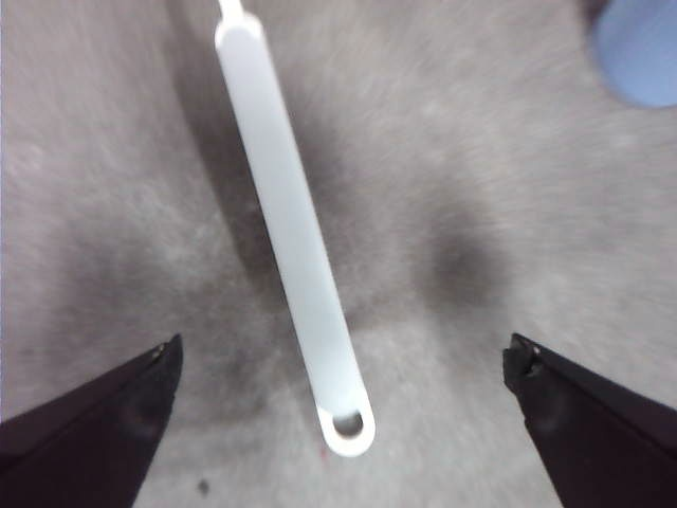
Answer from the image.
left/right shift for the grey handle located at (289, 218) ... left by 2.2cm
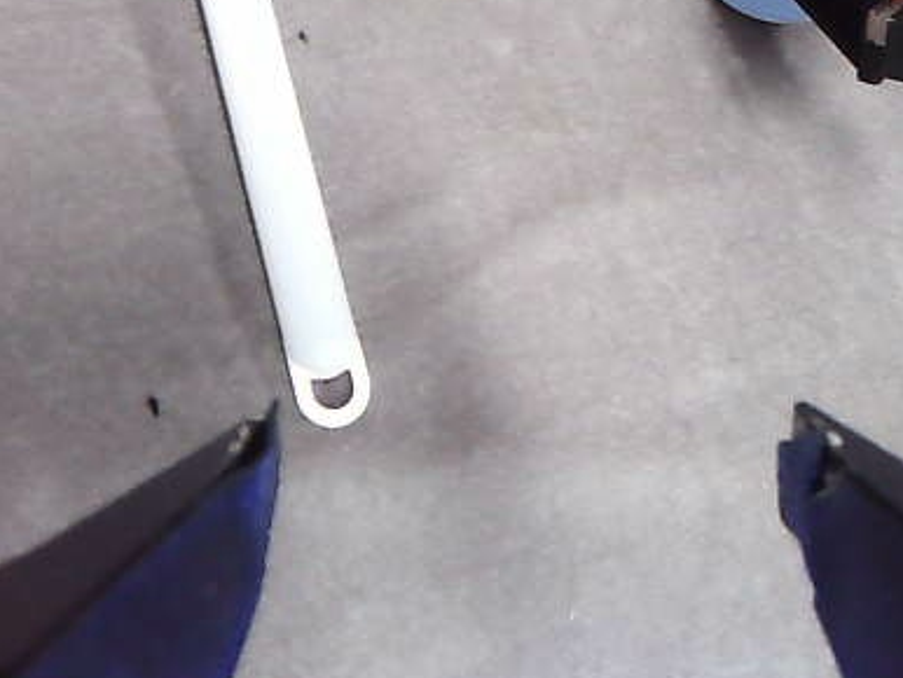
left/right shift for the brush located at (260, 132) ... left by 7.3cm
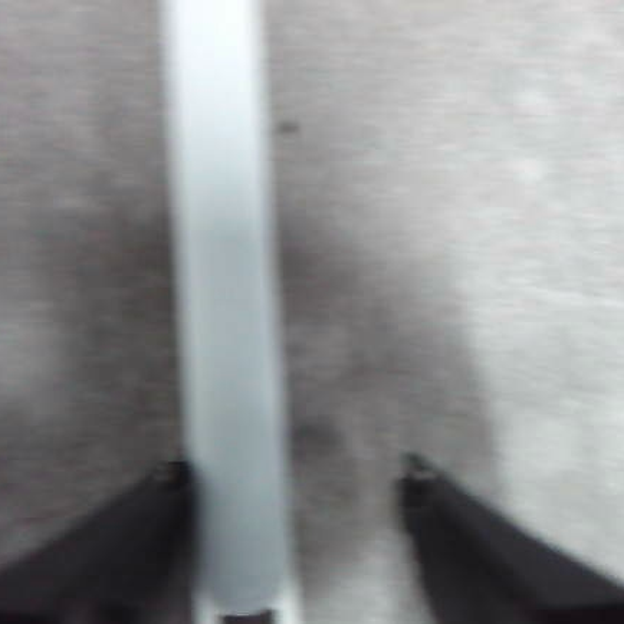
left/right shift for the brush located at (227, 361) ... left by 1.3cm
